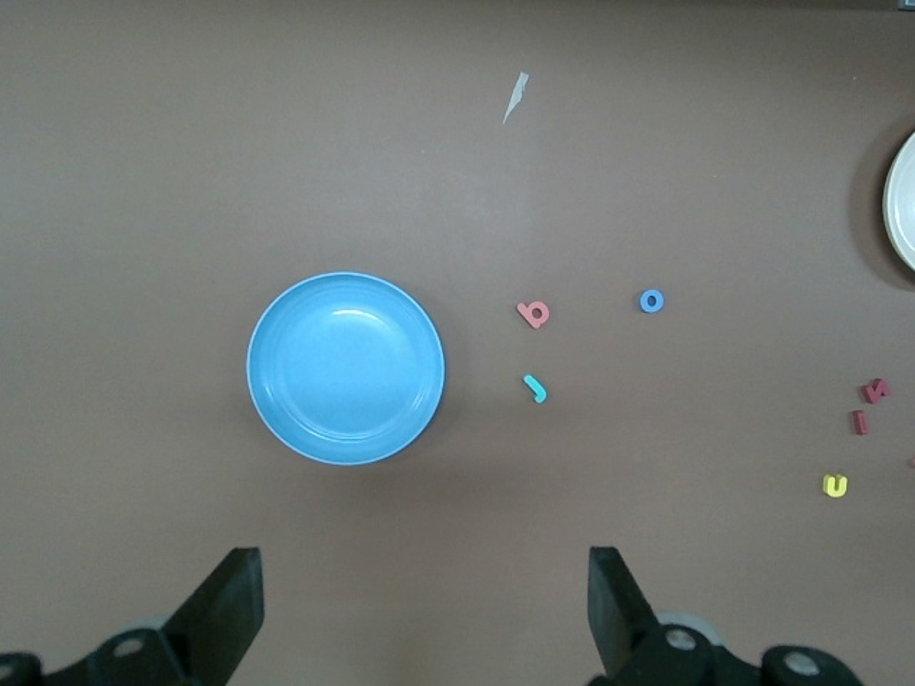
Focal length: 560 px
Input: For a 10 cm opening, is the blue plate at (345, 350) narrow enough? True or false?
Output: False
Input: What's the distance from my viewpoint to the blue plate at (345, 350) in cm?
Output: ~58.0 cm
